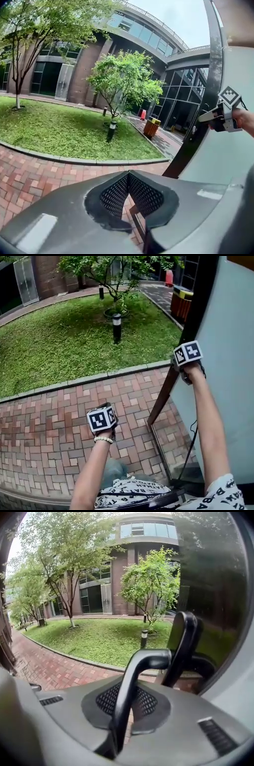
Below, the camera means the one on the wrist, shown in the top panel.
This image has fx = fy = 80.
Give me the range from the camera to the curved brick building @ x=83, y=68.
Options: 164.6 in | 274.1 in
164.6 in
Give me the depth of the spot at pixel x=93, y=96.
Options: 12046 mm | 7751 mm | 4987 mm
4987 mm
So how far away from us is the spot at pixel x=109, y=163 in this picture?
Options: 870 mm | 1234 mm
1234 mm
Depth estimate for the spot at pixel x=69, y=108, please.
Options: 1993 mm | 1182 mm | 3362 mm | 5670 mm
3362 mm
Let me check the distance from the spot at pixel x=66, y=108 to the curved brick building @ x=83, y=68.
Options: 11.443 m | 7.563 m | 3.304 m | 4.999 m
3.304 m
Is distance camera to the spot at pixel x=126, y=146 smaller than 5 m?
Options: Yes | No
Yes
